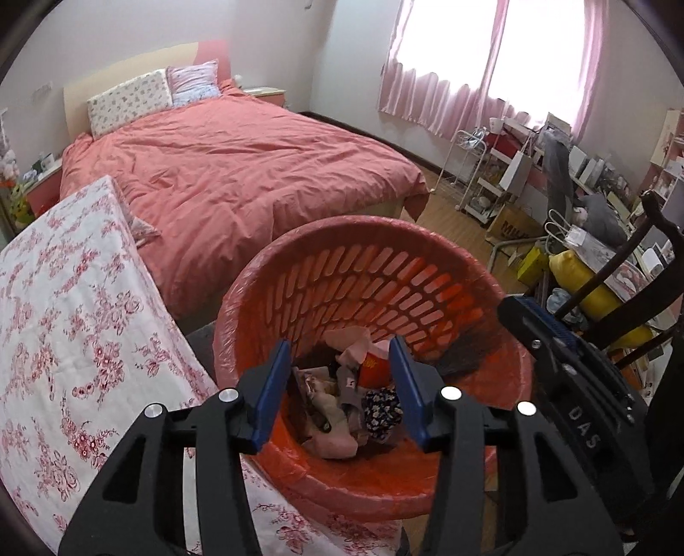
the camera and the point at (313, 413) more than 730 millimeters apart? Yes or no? No
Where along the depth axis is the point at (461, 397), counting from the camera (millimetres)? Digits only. 70
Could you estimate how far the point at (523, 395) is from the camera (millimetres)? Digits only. 174
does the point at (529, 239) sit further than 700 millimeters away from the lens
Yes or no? Yes
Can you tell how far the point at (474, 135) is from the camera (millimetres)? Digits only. 1526
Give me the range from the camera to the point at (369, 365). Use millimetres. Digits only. 368
